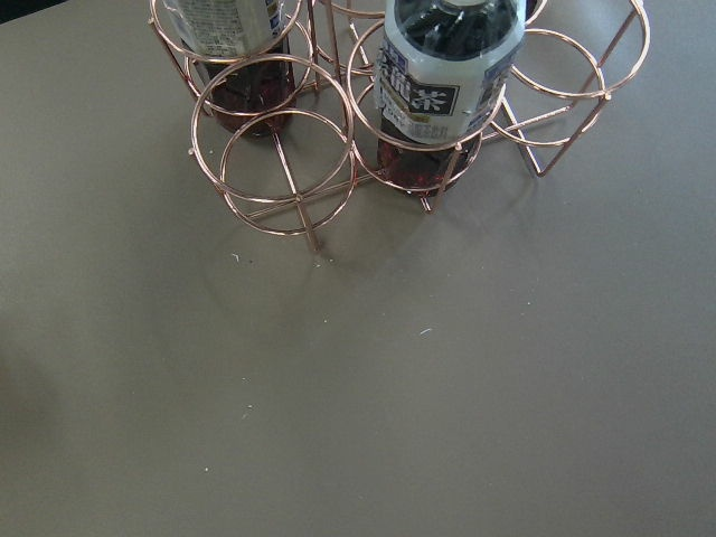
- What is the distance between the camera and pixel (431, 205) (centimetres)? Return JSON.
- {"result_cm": 38.8}
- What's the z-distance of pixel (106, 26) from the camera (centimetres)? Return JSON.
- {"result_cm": 42.2}
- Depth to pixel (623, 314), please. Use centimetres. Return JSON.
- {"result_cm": 36.9}
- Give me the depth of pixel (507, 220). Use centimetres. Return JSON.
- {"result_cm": 38.5}
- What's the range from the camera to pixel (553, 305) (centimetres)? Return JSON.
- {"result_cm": 37.1}
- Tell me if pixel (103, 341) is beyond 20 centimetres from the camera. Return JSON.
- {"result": true}
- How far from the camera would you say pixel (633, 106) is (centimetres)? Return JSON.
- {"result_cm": 40.5}
